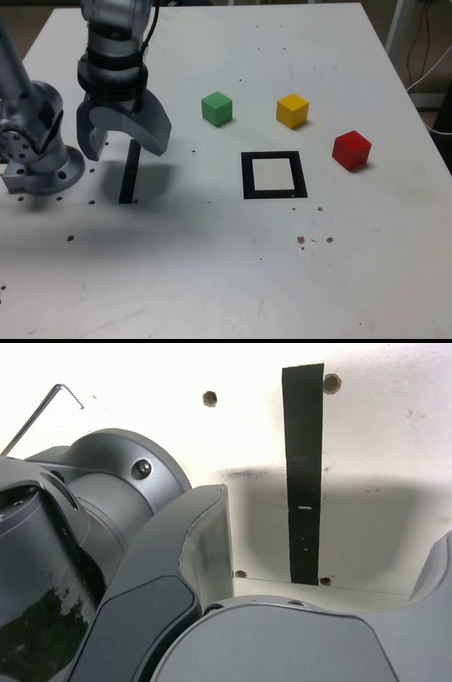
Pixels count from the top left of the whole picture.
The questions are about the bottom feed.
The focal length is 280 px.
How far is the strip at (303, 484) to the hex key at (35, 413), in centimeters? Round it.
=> 19cm
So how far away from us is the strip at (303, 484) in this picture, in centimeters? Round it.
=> 17cm
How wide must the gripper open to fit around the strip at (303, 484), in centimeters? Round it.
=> 2cm
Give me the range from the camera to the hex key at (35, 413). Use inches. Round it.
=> 8in
